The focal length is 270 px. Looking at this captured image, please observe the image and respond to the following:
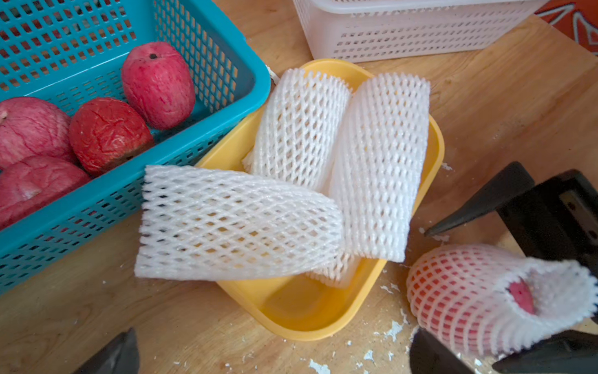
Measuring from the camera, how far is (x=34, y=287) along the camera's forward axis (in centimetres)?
22.0

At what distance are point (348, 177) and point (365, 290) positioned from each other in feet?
0.257

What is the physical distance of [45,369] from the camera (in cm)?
19.9

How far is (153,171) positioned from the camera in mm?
164

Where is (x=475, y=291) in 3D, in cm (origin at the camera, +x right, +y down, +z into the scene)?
(12.6, 7.1, 21.0)

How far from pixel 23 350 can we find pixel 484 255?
37.4cm

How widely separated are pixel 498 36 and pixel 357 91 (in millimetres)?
314

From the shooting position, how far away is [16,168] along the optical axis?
0.633ft

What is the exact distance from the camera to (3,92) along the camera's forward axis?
0.275 meters

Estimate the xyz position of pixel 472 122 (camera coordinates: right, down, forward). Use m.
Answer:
(0.225, -0.079, 0.384)

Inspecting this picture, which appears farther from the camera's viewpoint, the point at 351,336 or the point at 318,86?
the point at 351,336

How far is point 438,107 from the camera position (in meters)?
0.388

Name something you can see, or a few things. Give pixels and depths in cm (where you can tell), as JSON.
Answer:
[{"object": "teal basket", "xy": [48, 244], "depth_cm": 19.0}, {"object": "white basket", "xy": [409, 32], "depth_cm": 36.2}, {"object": "white foam net", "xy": [463, 287]}, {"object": "yellow tray", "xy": [303, 325]}]

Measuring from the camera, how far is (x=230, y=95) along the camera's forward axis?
10.42 inches

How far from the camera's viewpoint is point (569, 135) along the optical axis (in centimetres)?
39.8

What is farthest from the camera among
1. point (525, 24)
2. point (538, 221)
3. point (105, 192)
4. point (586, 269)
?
point (525, 24)

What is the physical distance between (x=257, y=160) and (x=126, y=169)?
0.320 feet

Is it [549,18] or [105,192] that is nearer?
[105,192]
